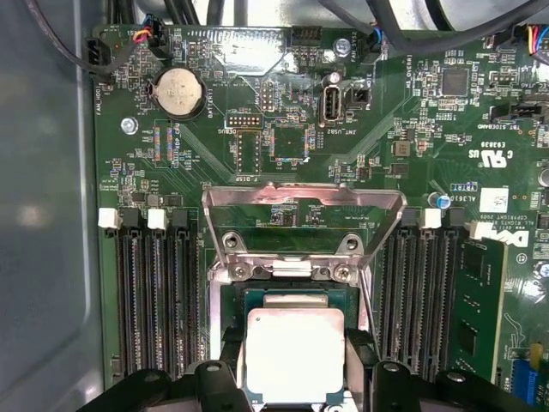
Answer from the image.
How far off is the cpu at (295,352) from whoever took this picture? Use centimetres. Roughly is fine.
14 cm

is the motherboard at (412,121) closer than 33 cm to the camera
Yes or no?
yes

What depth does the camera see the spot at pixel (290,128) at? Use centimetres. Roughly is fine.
16 cm

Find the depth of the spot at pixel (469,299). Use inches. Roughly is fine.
6 in

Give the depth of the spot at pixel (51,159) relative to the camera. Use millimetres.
130 mm

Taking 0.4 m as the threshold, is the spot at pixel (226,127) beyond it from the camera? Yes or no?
no

